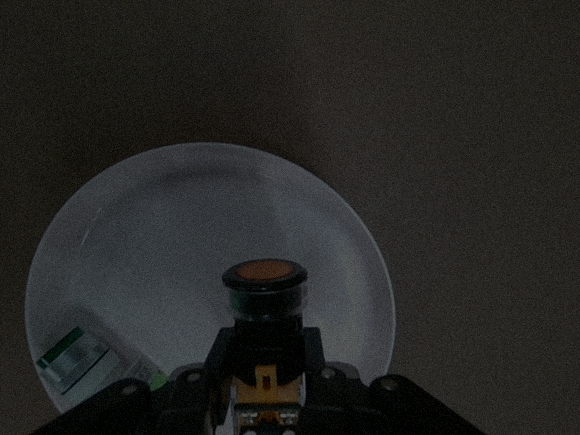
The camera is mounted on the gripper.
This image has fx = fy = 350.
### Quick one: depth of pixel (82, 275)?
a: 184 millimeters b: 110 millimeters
a

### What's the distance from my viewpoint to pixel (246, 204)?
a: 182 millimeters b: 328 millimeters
a

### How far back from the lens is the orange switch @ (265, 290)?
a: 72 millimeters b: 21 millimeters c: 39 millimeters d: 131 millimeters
d

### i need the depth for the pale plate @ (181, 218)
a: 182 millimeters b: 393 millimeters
a

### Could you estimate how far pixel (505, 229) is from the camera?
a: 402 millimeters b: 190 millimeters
b

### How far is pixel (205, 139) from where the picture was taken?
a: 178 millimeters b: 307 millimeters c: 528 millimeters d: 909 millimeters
a

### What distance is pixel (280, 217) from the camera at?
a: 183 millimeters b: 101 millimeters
a

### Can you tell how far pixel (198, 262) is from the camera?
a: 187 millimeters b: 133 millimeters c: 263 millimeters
a

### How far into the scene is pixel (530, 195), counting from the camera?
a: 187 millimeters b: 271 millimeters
a

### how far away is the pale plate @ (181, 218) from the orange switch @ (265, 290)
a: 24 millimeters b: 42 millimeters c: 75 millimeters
c

